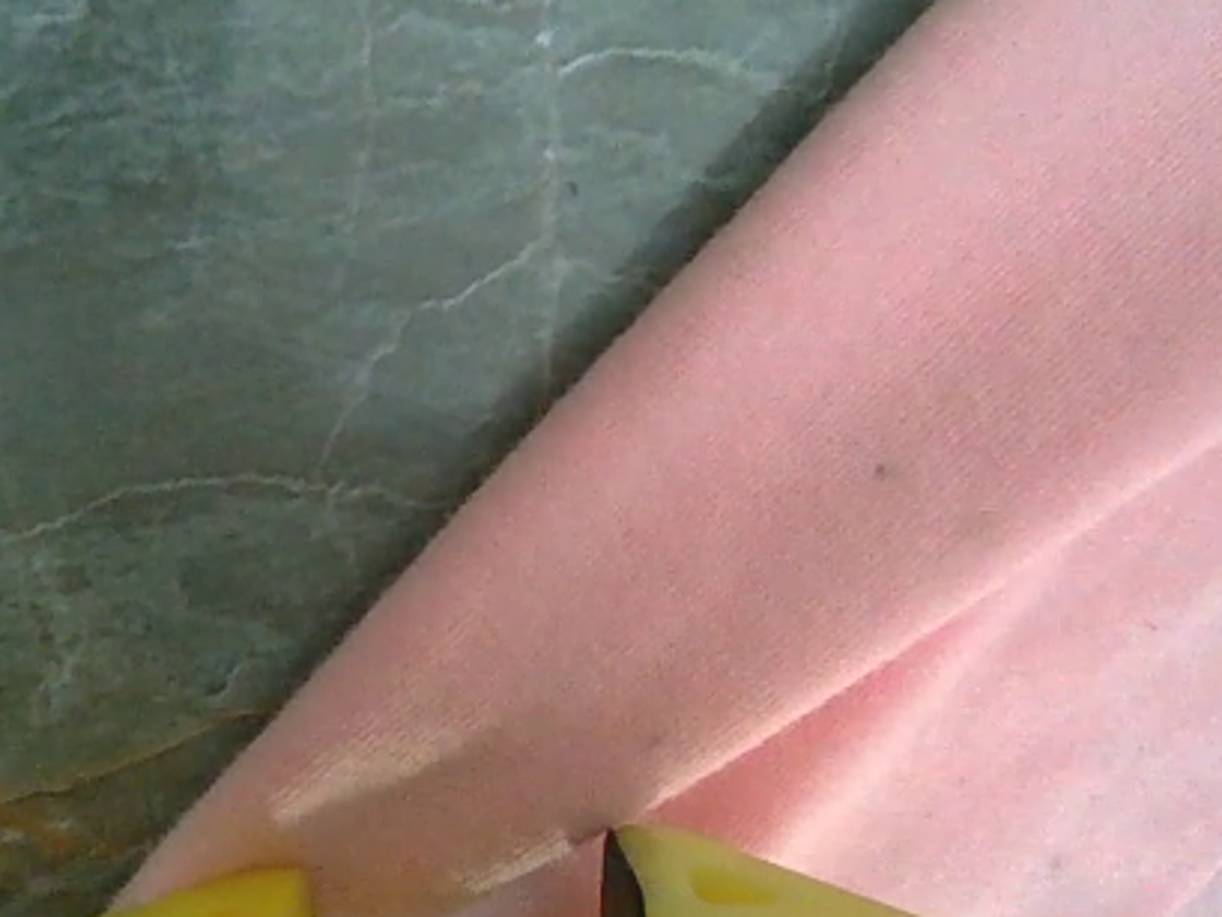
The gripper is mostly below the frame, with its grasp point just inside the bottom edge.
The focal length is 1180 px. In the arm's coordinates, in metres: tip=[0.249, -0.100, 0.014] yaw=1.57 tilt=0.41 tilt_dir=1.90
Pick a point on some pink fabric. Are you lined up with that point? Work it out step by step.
Pink fabric: pixel (954, 566)
Where the gripper would land: (443, 874)
Offset right in the image ≈ 0.047 m
Offset up in the image ≈ 0.021 m
Image right, in the arm's axes = (cos(yaw), sin(yaw)) = (cos(1.57), sin(1.57)) = (0.001, 1.000)
Image up, in the arm's axes = (-sin(yaw), cos(yaw)) = (-1.000, 0.001)
Move = offset right × image right + offset up × image up = 0.047 × (0.001, 1.000) + 0.021 × (-1.000, 0.001) = (-0.021, 0.047) m
Target = tip + move = (0.249, -0.100) + (-0.021, 0.047) = (0.228, -0.053) m
Distance to move = √((-0.021)² + 0.047²) = 0.051 m
Lined up (within 0.02 m)? 0.051 ≥ 0.02, so no
